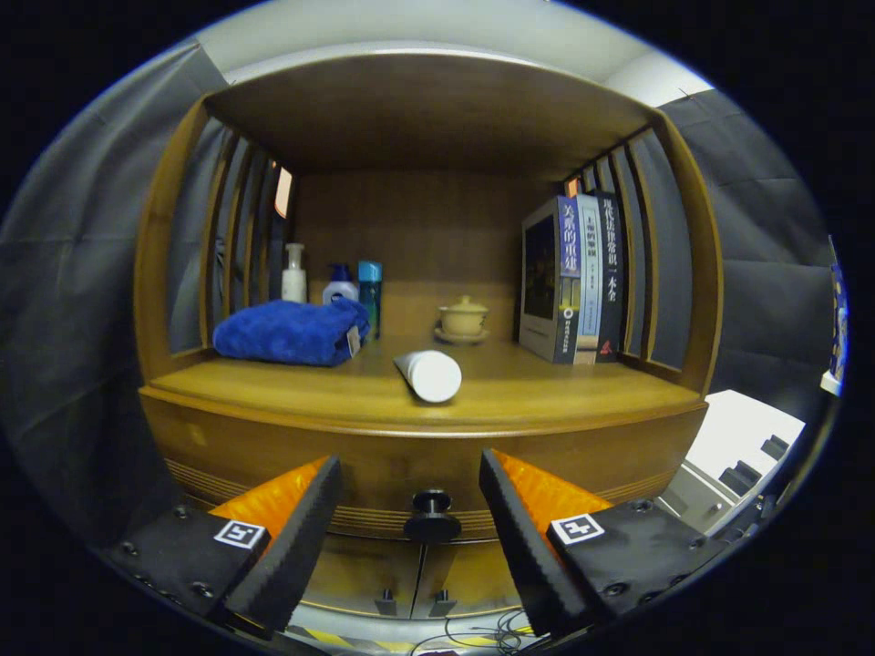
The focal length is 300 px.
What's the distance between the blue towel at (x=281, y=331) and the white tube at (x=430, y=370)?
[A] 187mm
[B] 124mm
A
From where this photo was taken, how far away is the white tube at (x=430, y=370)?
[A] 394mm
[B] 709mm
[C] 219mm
C
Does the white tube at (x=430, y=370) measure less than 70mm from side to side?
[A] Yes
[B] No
A
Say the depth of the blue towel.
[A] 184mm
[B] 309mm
B
